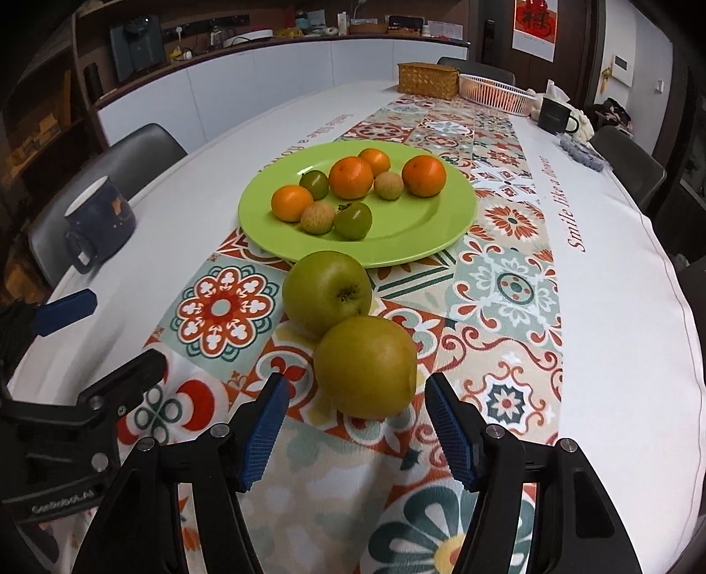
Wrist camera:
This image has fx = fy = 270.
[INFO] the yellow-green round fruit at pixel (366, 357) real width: 1.8 inches.
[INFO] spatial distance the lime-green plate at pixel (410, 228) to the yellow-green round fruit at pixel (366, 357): 5.6 inches.
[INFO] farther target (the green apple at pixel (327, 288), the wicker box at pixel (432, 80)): The wicker box.
